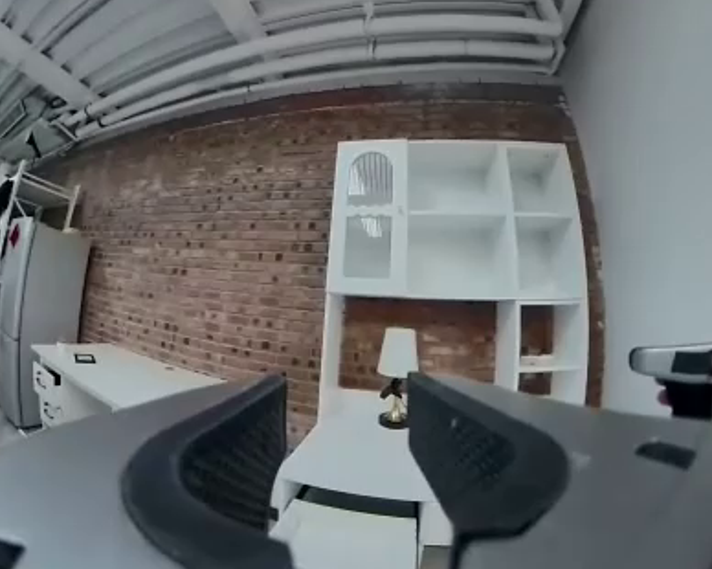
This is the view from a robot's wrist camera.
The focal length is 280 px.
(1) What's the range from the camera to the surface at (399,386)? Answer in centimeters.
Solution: 109.2 cm
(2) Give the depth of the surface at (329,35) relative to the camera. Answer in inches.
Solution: 41.6 in
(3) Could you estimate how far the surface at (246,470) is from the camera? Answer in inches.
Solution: 3.1 in
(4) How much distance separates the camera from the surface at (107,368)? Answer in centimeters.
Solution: 120.8 cm
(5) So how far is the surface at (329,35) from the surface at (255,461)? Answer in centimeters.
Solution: 163.1 cm
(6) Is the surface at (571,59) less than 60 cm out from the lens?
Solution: no
